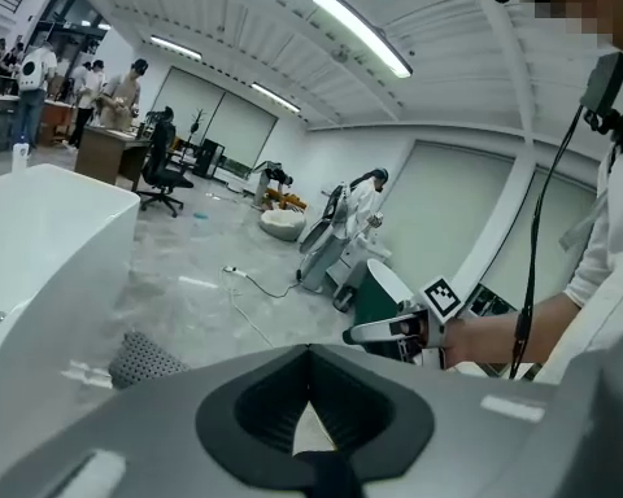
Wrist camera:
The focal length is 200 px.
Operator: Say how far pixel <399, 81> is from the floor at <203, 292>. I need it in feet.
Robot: 10.9 ft.
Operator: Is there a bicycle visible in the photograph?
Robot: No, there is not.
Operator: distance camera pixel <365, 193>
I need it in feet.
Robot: 6.0 ft.
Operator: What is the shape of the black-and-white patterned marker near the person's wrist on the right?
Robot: The marker is square.
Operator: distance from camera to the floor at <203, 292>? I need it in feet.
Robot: 4.4 ft.
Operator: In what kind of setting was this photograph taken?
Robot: A large indoor workspace
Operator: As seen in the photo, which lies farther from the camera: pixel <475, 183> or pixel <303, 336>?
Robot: Pixel <475, 183>.
